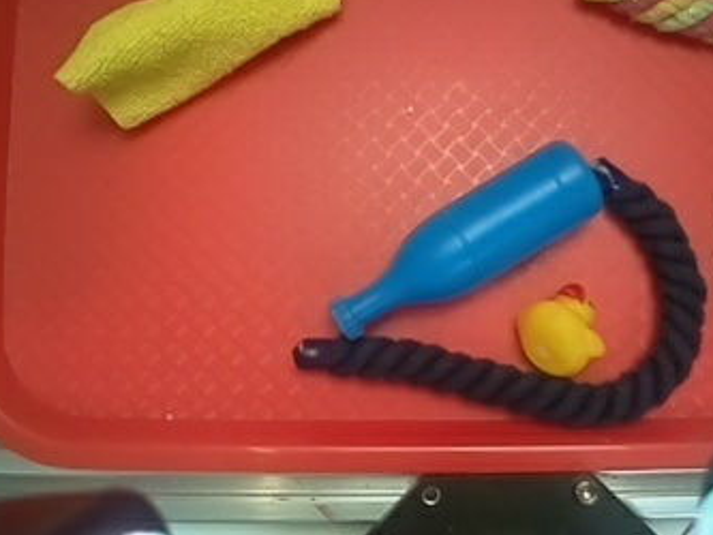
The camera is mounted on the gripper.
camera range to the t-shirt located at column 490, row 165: Not in frame.
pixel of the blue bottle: column 487, row 232
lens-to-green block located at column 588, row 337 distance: Not in view.
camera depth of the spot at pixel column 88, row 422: 11.6 inches.
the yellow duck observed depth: 10.2 inches.
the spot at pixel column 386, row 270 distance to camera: 11.0 inches.
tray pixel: column 228, row 236
